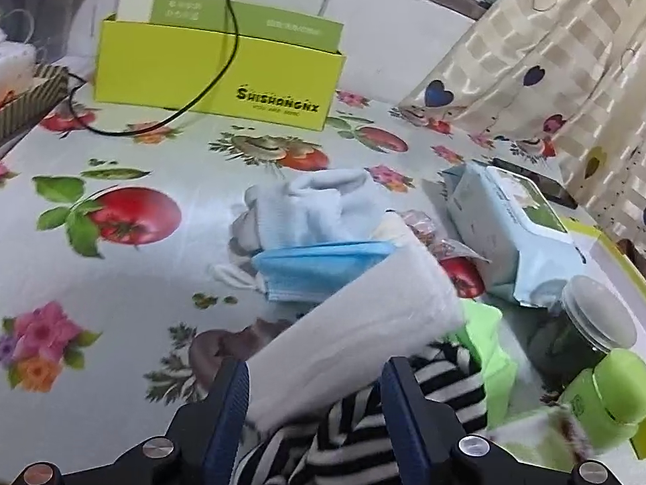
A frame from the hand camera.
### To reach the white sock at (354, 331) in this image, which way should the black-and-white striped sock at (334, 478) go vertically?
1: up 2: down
1

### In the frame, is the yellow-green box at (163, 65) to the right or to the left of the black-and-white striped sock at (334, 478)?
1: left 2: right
1

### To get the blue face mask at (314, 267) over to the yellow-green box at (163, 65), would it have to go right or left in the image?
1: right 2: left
2

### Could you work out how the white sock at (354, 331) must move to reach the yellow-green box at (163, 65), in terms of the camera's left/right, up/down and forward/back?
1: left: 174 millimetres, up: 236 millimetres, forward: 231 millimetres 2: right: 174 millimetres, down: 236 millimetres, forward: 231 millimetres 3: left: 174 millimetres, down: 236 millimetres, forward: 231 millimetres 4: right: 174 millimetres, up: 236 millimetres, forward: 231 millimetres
1

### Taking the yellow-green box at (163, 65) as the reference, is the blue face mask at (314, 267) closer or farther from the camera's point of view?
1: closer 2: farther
1

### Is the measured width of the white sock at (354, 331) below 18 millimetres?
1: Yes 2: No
2

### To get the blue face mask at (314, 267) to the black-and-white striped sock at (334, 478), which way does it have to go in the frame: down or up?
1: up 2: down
2

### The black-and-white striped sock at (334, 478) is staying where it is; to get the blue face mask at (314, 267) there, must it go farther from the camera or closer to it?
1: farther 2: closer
2

